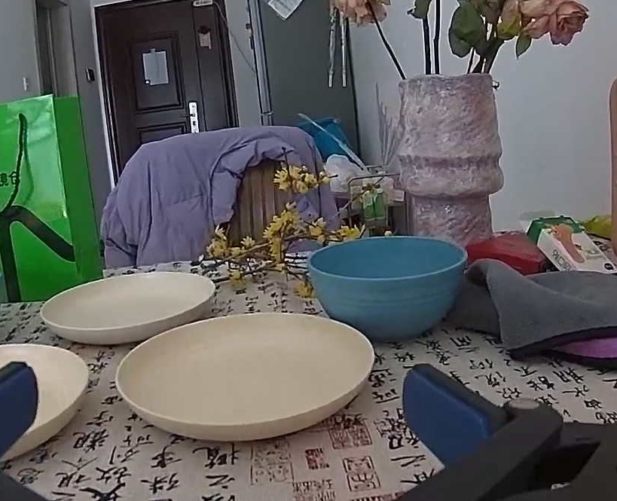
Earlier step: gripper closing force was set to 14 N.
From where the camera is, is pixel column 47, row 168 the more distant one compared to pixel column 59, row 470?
yes

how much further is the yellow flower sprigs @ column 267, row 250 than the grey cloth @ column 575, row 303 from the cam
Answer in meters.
about 0.295 m

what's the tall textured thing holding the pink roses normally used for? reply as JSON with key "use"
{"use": "holding flowers"}

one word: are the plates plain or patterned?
Plain

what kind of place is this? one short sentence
It looks like a room in a home, with a dark door in the background.

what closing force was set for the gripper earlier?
14 N

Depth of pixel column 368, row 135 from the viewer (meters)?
about 2.928 m

